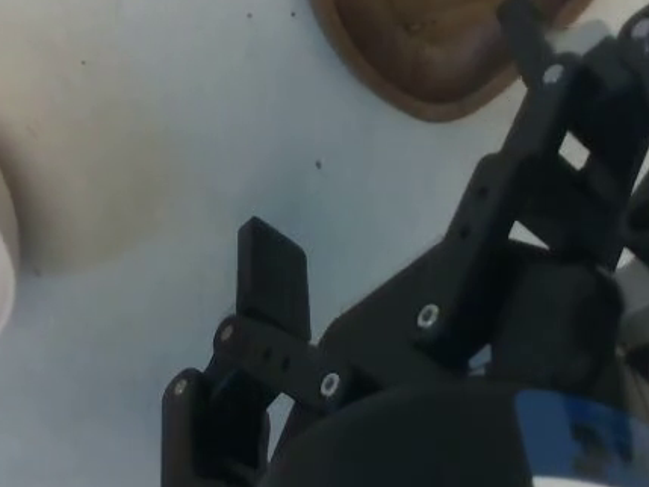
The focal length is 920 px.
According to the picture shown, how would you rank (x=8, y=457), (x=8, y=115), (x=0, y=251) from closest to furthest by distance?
1. (x=0, y=251)
2. (x=8, y=115)
3. (x=8, y=457)

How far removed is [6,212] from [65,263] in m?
0.069

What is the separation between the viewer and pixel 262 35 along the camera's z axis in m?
0.301

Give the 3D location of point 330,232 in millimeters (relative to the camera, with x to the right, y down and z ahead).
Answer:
(2, -4, 354)

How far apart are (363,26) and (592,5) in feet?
0.232

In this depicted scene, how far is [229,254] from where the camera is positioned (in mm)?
363

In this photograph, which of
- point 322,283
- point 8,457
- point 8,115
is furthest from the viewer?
point 8,457

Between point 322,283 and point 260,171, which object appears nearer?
point 260,171

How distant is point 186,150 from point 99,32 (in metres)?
0.052

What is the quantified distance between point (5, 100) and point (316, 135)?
0.110m

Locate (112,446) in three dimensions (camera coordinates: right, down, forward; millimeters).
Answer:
(-104, 100, 446)

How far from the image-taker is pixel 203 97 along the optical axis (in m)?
0.316

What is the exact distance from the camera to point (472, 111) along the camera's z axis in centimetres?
30.0

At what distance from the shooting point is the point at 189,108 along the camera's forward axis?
31.9cm

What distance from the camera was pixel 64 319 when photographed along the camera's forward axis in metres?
0.389

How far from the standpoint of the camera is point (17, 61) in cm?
30.8

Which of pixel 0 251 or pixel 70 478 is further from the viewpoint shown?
pixel 70 478

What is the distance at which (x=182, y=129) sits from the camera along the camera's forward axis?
32.5 cm

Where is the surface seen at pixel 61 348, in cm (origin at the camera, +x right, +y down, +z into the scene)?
(-11.7, 4.7, 40.1)

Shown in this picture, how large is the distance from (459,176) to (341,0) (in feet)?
0.285

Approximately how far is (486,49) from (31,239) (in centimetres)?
19.1

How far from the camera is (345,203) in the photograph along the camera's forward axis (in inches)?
13.57

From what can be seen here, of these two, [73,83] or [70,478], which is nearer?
[73,83]
